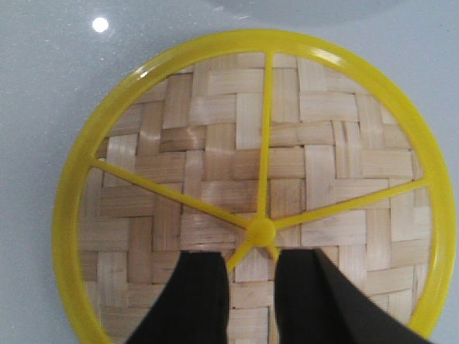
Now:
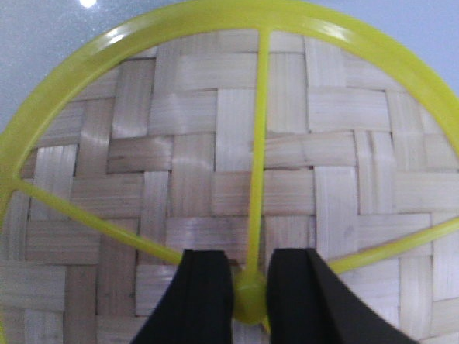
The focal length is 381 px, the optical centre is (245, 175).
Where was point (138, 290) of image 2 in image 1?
[182, 231]
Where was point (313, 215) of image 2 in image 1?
[304, 178]
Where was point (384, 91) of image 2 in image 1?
[354, 94]
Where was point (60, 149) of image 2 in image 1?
[126, 137]
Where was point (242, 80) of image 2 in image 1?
[253, 87]
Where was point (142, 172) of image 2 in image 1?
[184, 151]
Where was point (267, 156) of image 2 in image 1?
[271, 138]
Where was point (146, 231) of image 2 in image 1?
[187, 191]
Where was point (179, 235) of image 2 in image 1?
[210, 193]
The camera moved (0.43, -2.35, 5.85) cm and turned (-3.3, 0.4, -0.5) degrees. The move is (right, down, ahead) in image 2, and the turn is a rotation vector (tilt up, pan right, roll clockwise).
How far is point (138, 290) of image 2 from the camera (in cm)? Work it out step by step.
Match in image 1: (182, 231)
Lens distortion: small
Without the rotation = (182, 231) rotated by (3.3, -0.4, 0.5) degrees = (179, 208)
Parallax in y = 208 − 290 = -82 px
Pixels from centre = 208 − 175 = 33 px
Depth = (focal length × move down − pixels from centre × move ahead) / parallax = (381 × (-2.35) − 33 × 5.85) / (-82) = (-895.35 − 193.05) / (-82) = -1088.4 / (-82) = 13.3 cm
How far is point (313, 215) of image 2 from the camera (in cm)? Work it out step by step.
Match in image 1: (304, 178)
Lens distortion: small
Without the rotation = (304, 178) rotated by (3.3, -0.4, 0.5) degrees = (301, 157)
Parallax in y = 157 − 215 = -58 px
Pixels from centre = 157 − 175 = -18 px
Depth = (focal length × move down − pixels from centre × move ahead) / parallax = (381 × (-2.35) − (-18) × 5.85) / (-58) = (-895.35 − (-105.3)) / (-58) = -790.05 / (-58) = 13.6 cm
